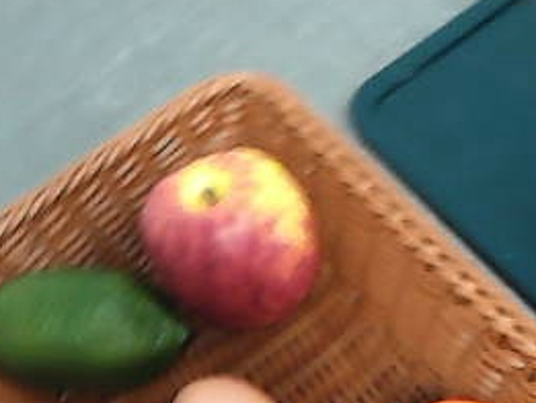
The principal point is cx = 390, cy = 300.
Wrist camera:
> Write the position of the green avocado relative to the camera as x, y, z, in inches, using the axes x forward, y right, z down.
(15.1, -5.3, 0.4)
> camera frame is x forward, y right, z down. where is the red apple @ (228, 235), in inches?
(14.7, -2.5, -1.0)
